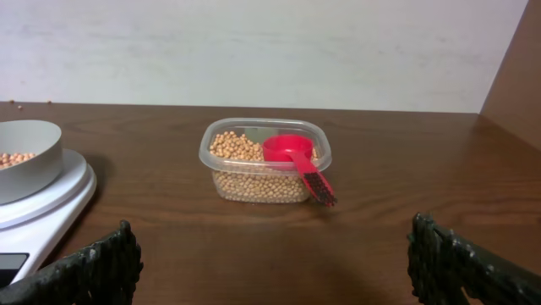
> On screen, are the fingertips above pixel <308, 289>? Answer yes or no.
yes
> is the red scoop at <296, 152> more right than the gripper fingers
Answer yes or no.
yes
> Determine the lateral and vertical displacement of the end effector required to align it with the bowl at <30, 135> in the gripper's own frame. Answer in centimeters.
left: 29 centimeters / down: 5 centimeters
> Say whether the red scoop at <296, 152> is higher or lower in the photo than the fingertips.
higher
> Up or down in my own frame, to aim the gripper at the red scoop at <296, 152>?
down
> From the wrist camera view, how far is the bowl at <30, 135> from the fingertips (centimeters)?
approximately 38 centimeters
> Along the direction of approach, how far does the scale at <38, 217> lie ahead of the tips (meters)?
approximately 0.15 meters
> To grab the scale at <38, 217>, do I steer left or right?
left
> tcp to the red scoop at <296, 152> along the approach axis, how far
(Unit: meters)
approximately 0.23 meters
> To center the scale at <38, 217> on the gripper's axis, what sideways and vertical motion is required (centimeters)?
left: 24 centimeters / down: 11 centimeters
